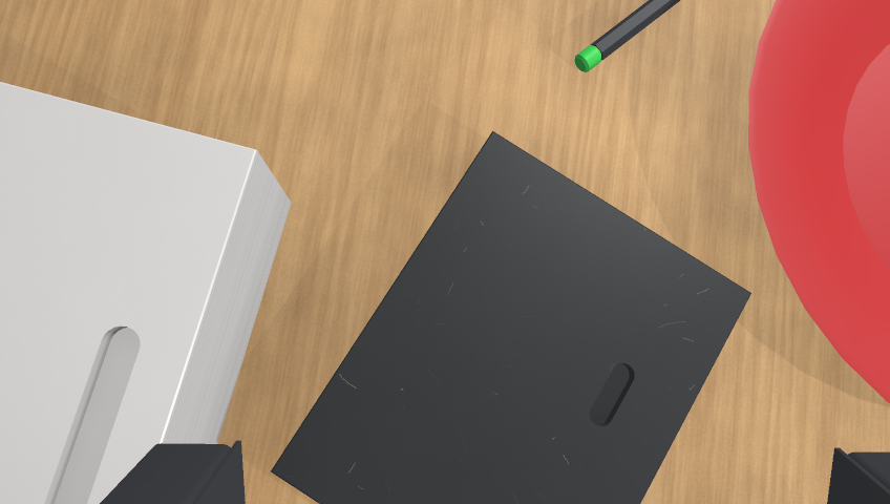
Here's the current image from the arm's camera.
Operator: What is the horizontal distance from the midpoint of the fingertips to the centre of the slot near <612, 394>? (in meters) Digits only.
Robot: 0.05
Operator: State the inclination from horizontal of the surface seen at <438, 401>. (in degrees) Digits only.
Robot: 0
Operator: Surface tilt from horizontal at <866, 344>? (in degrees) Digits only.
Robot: 25
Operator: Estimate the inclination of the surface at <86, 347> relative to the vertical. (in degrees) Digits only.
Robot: 90
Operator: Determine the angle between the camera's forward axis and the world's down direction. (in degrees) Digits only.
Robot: 11
